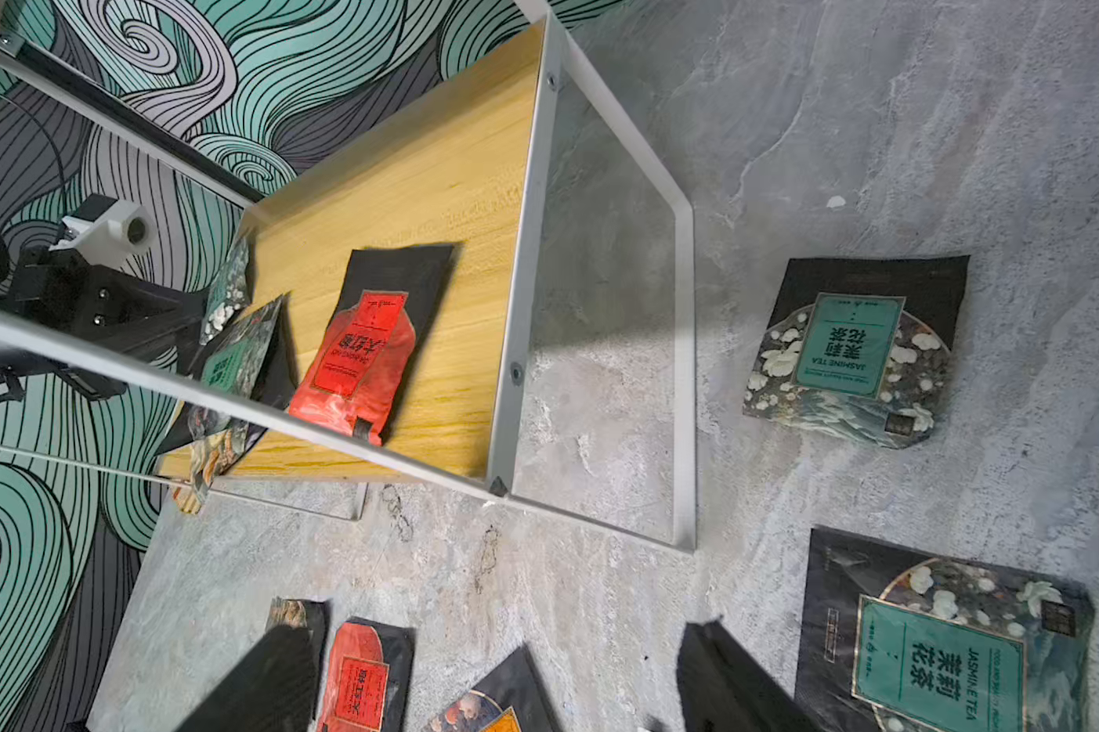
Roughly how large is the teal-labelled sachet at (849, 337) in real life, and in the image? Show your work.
Physical size ≈ 4.7 cm
Opposite edges: (835, 392), (861, 295)
Size in the image = √((861 − 835)² + (392 − 295)²) = 100 px
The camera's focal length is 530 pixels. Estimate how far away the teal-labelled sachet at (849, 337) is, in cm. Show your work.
Distance = focal length × physical size ÷ size in the image = 530 × 4.7 ÷ 100 = 24.9 cm
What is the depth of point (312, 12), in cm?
57.6
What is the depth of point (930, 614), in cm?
20.7
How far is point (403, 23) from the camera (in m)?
0.56
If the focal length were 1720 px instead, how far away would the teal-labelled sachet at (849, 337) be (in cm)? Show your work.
Distance = focal length × physical size ÷ size in the image = 1720 × 4.7 ÷ 100 = 80.8 cm
